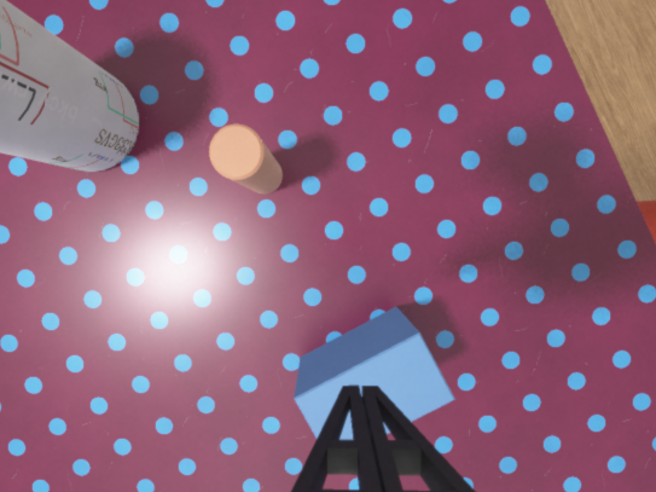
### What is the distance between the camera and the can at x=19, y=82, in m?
Around 0.144 m.

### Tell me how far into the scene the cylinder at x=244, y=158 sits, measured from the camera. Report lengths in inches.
Around 6.4 in.

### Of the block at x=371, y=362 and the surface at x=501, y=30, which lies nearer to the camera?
The block at x=371, y=362.

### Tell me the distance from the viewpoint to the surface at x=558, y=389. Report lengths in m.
Around 0.258 m.

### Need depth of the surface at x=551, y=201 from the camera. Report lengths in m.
Around 0.250 m.

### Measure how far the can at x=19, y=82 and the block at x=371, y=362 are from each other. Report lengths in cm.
Around 20.0 cm.

